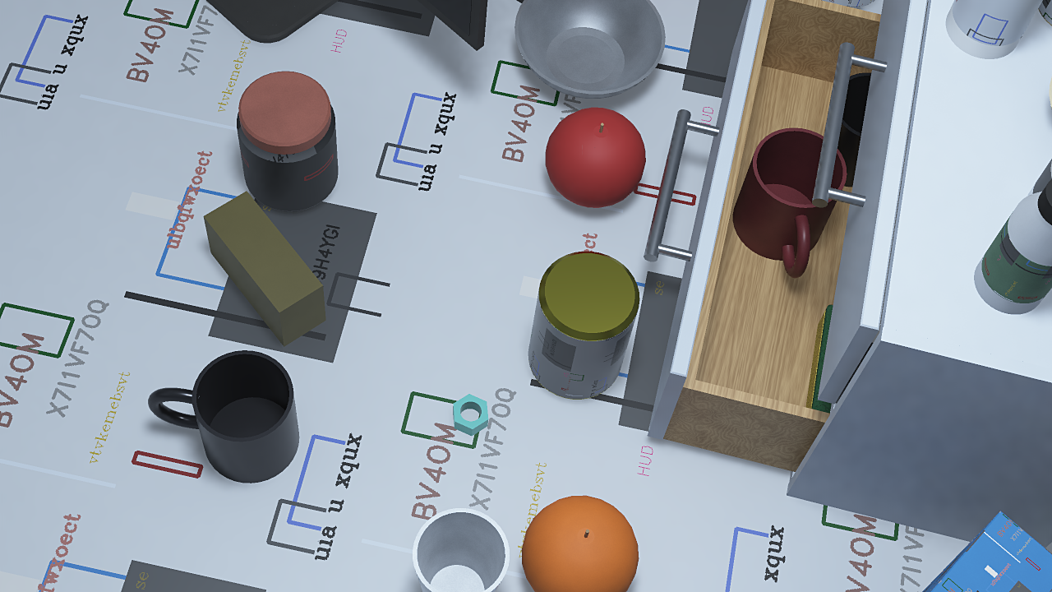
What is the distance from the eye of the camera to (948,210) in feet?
3.313

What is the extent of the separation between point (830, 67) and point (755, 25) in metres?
0.131

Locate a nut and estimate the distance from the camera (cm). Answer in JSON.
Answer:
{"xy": [472, 404], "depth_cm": 119.9}

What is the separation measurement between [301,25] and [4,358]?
385 millimetres

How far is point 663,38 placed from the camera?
133.7cm

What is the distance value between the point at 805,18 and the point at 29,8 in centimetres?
66.5

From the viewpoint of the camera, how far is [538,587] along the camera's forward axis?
1.095m

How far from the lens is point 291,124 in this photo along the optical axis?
120.0 centimetres

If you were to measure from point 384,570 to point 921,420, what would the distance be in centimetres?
39.7

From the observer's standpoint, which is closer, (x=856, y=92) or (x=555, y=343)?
(x=555, y=343)

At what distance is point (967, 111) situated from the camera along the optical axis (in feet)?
3.440

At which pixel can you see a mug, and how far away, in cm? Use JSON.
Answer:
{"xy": [791, 182], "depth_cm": 129.9}

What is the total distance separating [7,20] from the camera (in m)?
1.346

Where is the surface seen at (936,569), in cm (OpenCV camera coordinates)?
(30.7, 20.5, 117.2)

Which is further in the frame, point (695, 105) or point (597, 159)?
point (695, 105)

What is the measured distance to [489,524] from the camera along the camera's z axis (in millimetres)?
1074

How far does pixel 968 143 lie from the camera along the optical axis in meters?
1.036

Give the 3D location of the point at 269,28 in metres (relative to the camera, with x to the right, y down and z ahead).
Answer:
(-0.221, -0.231, 1.350)
